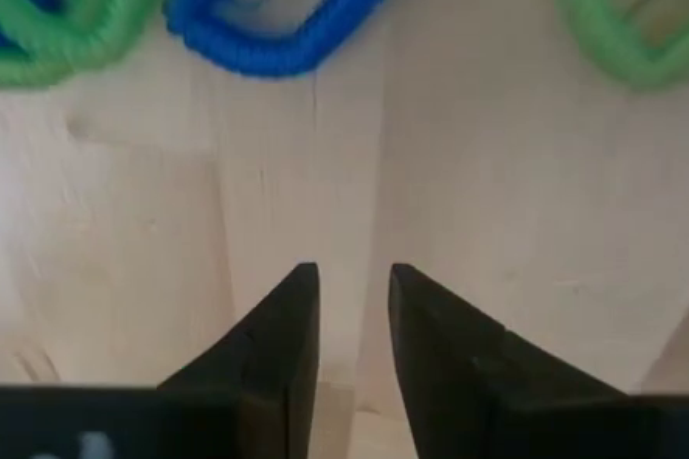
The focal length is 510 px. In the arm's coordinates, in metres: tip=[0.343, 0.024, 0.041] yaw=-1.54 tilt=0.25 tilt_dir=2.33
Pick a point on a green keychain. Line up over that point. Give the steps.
Green keychain: at (649, 67)
Where the gripper would land: (372, 194)
Error right in the image ≈ 0.061 m
Error up in the image ≈ 0.044 m
Image right, in the arm's axes = (cos(yaw), sin(yaw)) = (cos(-1.54), sin(-1.54)) = (0.031, -1.000)
Image up, in the arm's axes = (-sin(yaw), cos(yaw)) = (1.000, 0.031)
Move = error right × image right + error up × image up = 0.061 × (0.031, -1.000) + 0.044 × (1.000, 0.031) = (0.046, -0.060) m
Goal = tip + move = (0.343, 0.024) + (0.046, -0.060) = (0.389, -0.036) m
Distance to move = √(0.046² + (-0.060)²) = 0.076 m
Already lined up (within 0.02 m)? 0.076 ≥ 0.02, so no
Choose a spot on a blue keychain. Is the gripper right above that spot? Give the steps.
Blue keychain: at (249, 53)
Where the gripper would land: (372, 194)
Error right in the image ≈ -0.033 m
Error up in the image ≈ 0.043 m
Image right, in the arm's axes = (cos(yaw), sin(yaw)) = (cos(-1.54), sin(-1.54)) = (0.031, -1.000)
Image up, in the arm's axes = (-sin(yaw), cos(yaw)) = (1.000, 0.031)
Move = error right × image right + error up × image up = -0.033 × (0.031, -1.000) + 0.043 × (1.000, 0.031) = (0.042, 0.034) m
Goal = tip + move = (0.343, 0.024) + (0.042, 0.034) = (0.385, 0.058) m
Distance to move = √(0.042² + 0.034²) = 0.054 m
Lined up (within 0.02 m)? 0.054 ≥ 0.02, so no
